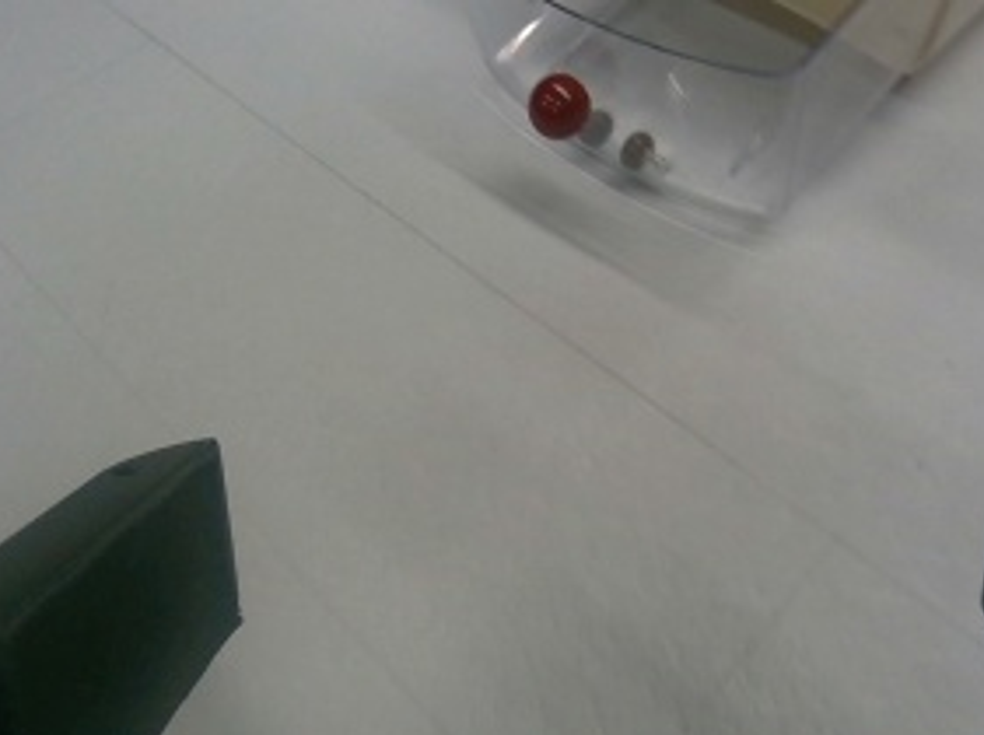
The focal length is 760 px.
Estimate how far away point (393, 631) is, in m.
0.173
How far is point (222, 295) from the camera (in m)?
0.226
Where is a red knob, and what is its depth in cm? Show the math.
Location: (558, 99)
Edges: (560, 75), (560, 138)
Size in pixels = 138 − 75 = 63 px
Real size ≈ 1.6 cm
Depth = focal length × real size / size in pixels = 760 × 1.6 / 63 = 19.3 cm
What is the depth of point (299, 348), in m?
0.214
